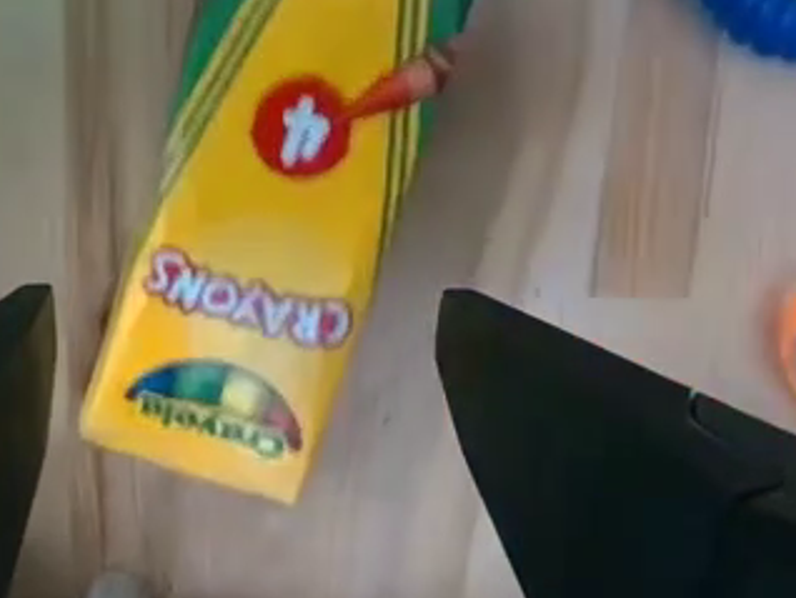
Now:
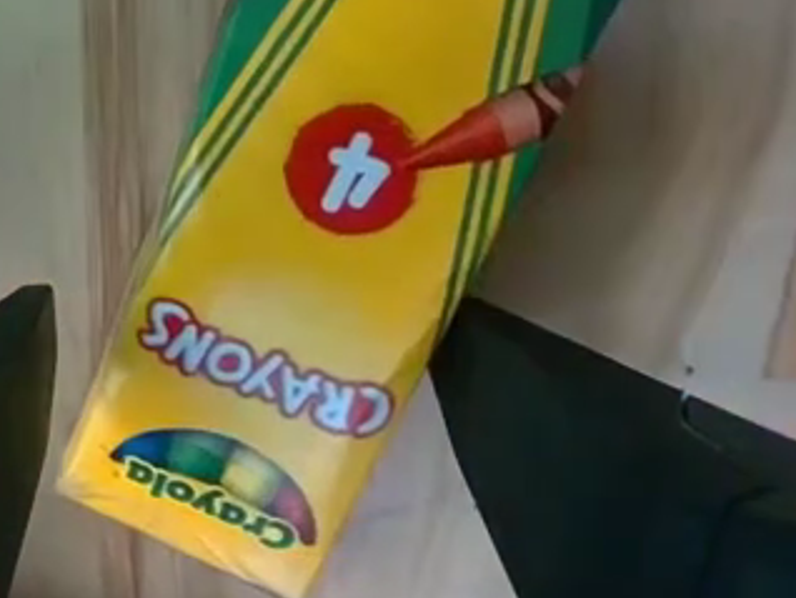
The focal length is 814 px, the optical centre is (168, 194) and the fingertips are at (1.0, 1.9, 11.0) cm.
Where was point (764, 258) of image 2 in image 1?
[582, 202]
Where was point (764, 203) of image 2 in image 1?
[578, 158]
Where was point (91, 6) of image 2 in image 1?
[71, 12]
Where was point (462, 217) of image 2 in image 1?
[387, 157]
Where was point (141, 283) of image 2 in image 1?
[144, 237]
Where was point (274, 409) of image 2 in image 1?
[259, 332]
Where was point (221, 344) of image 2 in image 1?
[212, 281]
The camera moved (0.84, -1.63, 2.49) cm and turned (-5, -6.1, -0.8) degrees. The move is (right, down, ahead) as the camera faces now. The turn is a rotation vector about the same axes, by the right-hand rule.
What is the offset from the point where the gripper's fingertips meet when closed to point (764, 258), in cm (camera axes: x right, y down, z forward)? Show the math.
Same point in image 1: (582, 202)
Lens distortion: small
Corrected for the turn = (582, 202) rotated by (5, 6.1, 0.8) degrees = (700, 136)
Disparity in y = 136 - 258 = -122 px
Pixels from centre = 136 - 194 = -58 px
Depth = (focal length · move down - pixels from centre · move ahead) / disparity = (814 · (-1.63) - (-58) · 2.49) / (-122) = (-1326.82 - (-144.42)) / (-122) = -1182.4 / (-122) = 9.7 cm
Right of the camera = (x - centre x) · depth / focal length = (764 - 168) · 9.7 / 814 = 7.1 cm
Down from the camera = (y - centre y) · depth / focal length = (258 - 194) · 9.7 / 814 = 0.8 cm
Offset = (right, down, depth) - fingertips = (7.1, 0.8, 9.7) - (1.0, 1.9, 11.0) = (6.1, -1.1, -1.3) cm
Between the fingers? no
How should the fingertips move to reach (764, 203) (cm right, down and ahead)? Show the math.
Same point in image 1: (578, 158)
Lens distortion: small
Corrected for the turn = (578, 158) rotated by (5, 6.1, 0.8) degrees = (698, 89)
Disparity in y = 89 - 203 = -114 px
Pixels from centre = 89 - 194 = -105 px
Depth = (focal length · move down - pixels from centre · move ahead) / disparity = (814 · (-1.63) - (-105) · 2.49) / (-114) = (-1326.82 - (-261.45)) / (-114) = -1065.37 / (-114) = 9.3 cm
Right of the camera = (x - centre x) · depth / focal length = (764 - 168) · 9.3 / 814 = 6.8 cm
Down from the camera = (y - centre y) · depth / focal length = (203 - 194) · 9.3 / 814 = 0.1 cm
Offset = (right, down, depth) - fingertips = (6.8, 0.1, 9.3) - (1.0, 1.9, 11.0) = (5.8, -1.8, -1.7) cm
Between the fingers? no
